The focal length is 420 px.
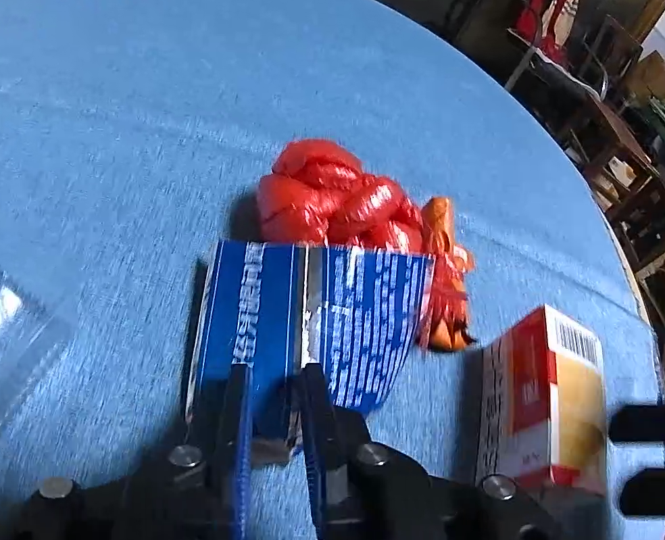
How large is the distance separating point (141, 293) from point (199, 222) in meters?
0.047

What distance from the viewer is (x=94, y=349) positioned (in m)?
0.133

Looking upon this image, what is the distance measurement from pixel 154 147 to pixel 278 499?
0.585 feet

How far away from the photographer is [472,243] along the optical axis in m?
0.260

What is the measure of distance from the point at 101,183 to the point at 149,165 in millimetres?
28

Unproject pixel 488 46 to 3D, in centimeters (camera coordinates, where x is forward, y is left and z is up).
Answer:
(225.6, -105.1, 140.3)

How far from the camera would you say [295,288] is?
0.146 m

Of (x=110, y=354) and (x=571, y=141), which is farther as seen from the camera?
(x=571, y=141)

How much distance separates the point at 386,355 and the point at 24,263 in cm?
14.9

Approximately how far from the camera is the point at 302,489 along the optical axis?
0.138 meters

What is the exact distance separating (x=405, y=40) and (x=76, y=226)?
1.464 feet

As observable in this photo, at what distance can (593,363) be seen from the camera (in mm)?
166

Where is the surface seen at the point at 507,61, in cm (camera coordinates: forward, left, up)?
(228.6, -118.0, 132.8)

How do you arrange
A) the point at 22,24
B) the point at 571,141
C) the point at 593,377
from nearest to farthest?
the point at 593,377
the point at 22,24
the point at 571,141

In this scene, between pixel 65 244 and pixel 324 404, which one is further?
pixel 65 244

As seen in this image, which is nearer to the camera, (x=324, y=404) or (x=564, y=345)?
(x=324, y=404)

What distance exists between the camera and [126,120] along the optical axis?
201mm

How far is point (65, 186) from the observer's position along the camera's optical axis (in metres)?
0.163

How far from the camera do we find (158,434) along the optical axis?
12.7cm

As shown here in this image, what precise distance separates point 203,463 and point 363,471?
32 mm

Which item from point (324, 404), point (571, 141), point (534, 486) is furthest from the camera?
point (571, 141)

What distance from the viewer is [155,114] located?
21.2cm

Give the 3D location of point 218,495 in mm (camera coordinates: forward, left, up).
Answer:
(69, 20, -43)
